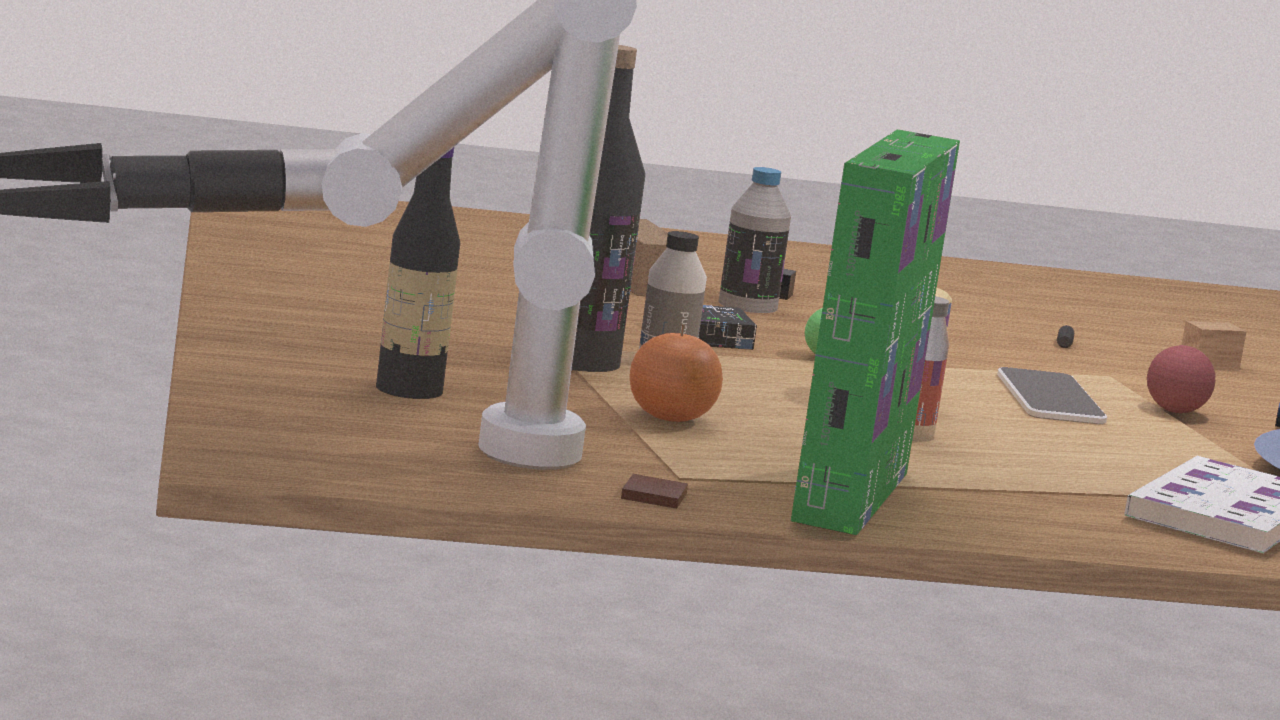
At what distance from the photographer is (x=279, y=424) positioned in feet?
7.934

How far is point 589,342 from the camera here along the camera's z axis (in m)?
2.702

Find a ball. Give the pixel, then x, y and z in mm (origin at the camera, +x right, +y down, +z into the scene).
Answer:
(1181, 379), at (526, 19, 2814)

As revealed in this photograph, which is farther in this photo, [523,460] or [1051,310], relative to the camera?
[1051,310]

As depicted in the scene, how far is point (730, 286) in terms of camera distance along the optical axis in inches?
119.92

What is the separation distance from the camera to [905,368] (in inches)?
94.15

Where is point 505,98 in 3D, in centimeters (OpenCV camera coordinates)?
(-11.0, -21.4, 236.7)

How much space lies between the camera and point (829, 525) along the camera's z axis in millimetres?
2323

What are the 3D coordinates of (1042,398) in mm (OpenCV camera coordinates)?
(390, 37, 2803)

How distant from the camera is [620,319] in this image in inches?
106.82

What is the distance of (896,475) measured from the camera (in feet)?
8.055

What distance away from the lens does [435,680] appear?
3.610m

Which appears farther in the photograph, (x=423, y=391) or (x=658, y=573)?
(x=658, y=573)

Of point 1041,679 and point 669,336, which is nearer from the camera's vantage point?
point 669,336

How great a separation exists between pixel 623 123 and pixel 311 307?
376 mm

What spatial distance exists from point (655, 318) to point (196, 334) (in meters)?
0.433

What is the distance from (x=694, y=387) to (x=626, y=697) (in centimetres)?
117.1

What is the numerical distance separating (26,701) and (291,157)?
1199mm
